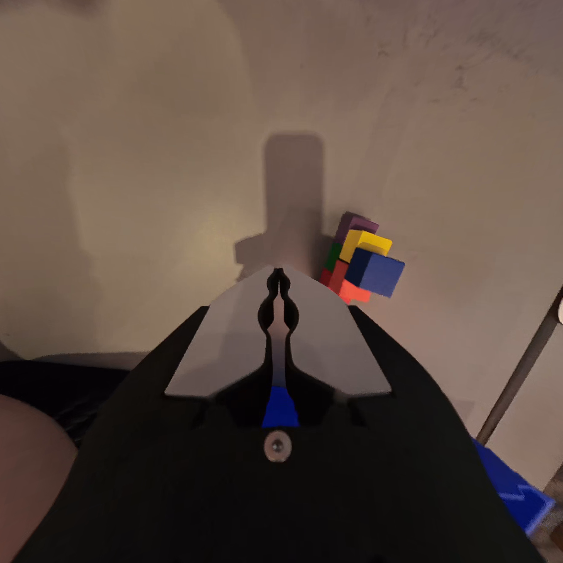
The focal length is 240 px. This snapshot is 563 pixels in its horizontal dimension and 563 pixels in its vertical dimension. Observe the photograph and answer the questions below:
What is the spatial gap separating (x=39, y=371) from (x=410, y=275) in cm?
35.9

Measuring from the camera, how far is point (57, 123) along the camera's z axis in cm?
17.0

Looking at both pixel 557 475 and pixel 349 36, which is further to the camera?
pixel 557 475

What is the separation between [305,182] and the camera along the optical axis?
0.663 feet

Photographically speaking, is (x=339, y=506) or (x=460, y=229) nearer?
(x=339, y=506)

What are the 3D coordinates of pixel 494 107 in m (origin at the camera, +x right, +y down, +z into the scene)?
(0.183, -0.149, 0.202)

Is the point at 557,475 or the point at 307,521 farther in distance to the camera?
the point at 557,475

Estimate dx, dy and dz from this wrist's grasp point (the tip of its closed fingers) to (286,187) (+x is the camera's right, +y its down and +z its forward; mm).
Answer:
(6, -74, 56)

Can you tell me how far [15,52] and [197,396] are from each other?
0.837ft

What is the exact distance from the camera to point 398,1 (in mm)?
173

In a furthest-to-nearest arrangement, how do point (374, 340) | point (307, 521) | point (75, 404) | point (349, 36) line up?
point (75, 404), point (349, 36), point (374, 340), point (307, 521)

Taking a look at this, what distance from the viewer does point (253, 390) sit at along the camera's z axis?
7.1 cm

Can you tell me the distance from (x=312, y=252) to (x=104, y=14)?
21.9 centimetres

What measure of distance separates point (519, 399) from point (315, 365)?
1.331 feet

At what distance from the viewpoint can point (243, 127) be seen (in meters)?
0.185

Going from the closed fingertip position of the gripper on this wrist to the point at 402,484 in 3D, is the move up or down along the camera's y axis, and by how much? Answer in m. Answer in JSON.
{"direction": "down", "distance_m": 0.045}

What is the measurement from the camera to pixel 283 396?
0.793 ft

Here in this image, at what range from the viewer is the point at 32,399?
0.210 metres

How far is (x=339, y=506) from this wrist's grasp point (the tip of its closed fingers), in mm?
114

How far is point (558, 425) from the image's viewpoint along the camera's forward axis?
1.098 ft

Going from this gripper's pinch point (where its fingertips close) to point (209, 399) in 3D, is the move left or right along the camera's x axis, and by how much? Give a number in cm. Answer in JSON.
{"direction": "left", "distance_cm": 1.8}

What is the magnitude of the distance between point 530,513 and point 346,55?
0.416 m

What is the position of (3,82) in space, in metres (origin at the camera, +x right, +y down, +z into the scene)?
(-0.188, -0.134, 0.160)

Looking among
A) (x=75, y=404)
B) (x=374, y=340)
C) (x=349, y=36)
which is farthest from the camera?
(x=75, y=404)

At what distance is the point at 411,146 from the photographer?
0.668ft

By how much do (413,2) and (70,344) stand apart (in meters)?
0.395

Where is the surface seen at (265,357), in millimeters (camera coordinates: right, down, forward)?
(-5, 24, 75)
